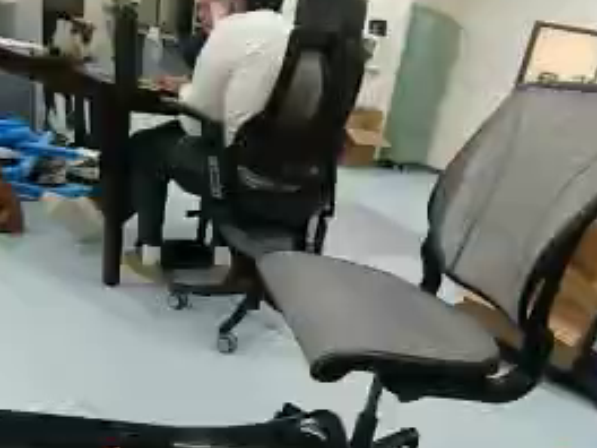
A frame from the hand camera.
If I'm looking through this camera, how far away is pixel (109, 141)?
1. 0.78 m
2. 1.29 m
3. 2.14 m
3.
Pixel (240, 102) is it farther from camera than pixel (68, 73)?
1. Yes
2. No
2.
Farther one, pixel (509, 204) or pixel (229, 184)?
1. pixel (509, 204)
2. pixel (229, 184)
2.
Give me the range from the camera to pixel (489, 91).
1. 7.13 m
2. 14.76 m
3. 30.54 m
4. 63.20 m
1.
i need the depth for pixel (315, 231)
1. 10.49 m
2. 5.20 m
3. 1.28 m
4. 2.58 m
4.
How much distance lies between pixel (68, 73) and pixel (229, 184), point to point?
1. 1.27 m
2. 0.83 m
2.
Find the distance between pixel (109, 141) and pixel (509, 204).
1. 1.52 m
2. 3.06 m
1.
